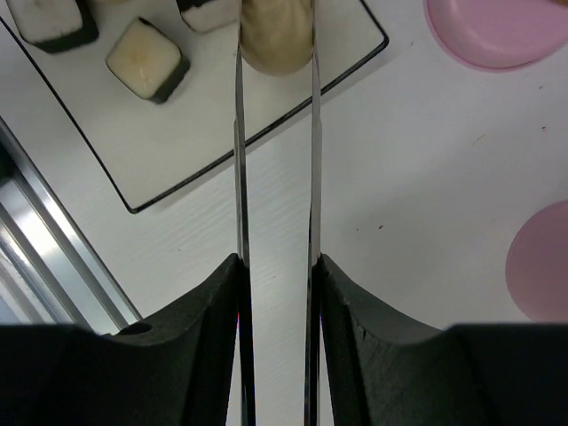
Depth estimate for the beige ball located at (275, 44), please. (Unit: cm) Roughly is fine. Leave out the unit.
15
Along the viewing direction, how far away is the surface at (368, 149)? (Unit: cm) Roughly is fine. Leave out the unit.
26
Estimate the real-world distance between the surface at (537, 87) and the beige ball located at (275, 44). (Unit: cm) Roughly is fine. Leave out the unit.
21
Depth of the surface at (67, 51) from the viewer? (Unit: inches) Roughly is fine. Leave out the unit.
10
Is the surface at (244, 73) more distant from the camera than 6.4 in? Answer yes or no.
yes
